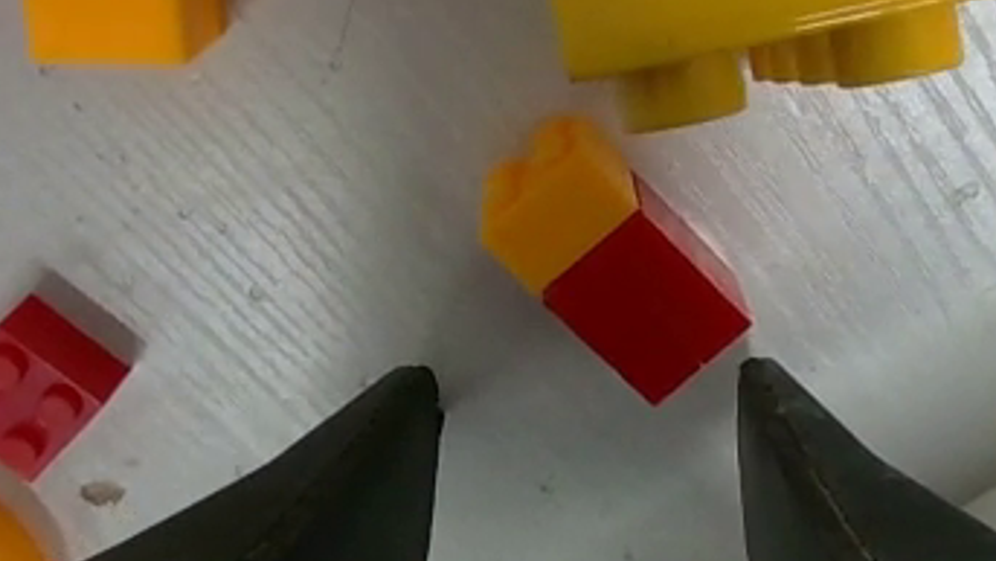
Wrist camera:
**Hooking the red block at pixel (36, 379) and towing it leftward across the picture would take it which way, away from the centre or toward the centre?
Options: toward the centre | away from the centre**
away from the centre

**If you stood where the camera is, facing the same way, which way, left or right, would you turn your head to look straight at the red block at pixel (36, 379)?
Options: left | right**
left

